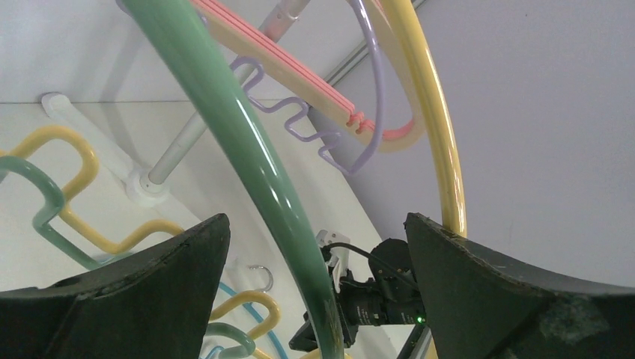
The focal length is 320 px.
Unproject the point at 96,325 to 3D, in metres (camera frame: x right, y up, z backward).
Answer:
(-0.043, -0.028, -0.062)

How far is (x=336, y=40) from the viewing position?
778 mm

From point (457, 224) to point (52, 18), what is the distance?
48.8cm

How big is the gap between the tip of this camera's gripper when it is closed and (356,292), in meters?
0.32

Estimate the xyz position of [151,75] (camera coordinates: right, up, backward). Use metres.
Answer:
(-0.284, 0.179, -0.543)

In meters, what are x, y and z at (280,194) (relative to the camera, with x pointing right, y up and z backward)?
(-0.011, -0.004, -0.089)

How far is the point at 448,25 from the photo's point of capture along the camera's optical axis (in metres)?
0.75

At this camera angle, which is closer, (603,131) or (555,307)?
(555,307)

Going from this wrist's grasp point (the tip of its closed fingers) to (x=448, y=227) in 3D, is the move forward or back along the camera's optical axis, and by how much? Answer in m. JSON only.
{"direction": "back", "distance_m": 0.028}

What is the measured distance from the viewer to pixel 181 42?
0.07 m

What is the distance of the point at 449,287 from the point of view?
0.10 metres

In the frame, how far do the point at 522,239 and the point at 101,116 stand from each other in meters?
0.91

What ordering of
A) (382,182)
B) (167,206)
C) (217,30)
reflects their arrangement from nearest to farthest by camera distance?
(217,30)
(167,206)
(382,182)

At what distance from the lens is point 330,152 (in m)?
0.99

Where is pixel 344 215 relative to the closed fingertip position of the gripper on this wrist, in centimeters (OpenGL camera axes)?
(6.7, -7.3, -69.0)

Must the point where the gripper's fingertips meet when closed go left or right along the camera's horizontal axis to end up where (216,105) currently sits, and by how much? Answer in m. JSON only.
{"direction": "left", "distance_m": 0.024}

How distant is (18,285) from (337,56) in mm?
770

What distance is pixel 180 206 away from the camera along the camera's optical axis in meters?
0.52

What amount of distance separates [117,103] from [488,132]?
77.4cm

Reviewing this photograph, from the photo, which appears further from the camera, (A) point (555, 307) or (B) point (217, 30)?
(B) point (217, 30)

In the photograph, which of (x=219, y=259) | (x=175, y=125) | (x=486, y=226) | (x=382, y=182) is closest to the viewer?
(x=219, y=259)

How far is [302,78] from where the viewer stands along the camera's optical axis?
0.32m

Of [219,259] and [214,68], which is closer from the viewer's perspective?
[214,68]

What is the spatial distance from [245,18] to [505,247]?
0.77 metres

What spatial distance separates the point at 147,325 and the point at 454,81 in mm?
828

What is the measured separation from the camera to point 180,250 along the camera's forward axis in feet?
0.33

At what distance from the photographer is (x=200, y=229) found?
0.12 m
